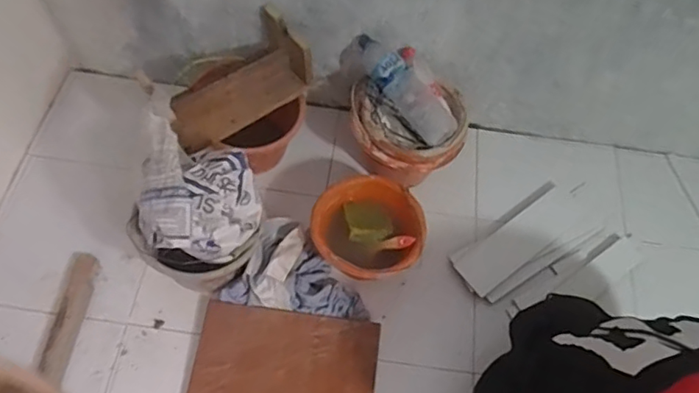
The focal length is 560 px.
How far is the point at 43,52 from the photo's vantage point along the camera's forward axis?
4.897 feet

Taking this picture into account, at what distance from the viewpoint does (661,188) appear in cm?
157.5

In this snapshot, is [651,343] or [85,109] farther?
[85,109]

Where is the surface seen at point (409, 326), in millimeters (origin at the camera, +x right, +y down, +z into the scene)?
(140, 303, 1318)

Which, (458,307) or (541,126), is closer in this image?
(458,307)

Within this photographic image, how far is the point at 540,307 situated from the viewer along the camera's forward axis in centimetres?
113.7

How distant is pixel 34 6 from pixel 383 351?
1.207 meters

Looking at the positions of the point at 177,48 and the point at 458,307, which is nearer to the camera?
the point at 458,307

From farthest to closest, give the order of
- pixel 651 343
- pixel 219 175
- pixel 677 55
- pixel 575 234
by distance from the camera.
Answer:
pixel 575 234 → pixel 677 55 → pixel 219 175 → pixel 651 343

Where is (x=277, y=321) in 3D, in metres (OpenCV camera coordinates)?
(-0.163, 0.283, 1.279)

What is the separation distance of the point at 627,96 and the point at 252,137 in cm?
95.7

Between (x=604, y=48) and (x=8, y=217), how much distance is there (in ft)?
4.950

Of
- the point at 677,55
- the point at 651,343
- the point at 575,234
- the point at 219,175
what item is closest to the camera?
the point at 651,343

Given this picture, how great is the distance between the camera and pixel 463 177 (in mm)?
1540

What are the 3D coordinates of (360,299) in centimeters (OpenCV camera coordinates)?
(2.5, 24.2, 132.9)

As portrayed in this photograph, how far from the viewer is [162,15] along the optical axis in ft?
4.658

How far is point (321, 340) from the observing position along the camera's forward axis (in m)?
1.275

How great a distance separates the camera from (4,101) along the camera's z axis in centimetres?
145.6

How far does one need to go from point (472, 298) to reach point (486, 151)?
441 millimetres

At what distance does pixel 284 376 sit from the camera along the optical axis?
4.041 feet

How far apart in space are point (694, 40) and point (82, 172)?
4.995 feet

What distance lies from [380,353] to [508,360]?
320mm

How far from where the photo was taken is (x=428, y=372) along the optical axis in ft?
4.186
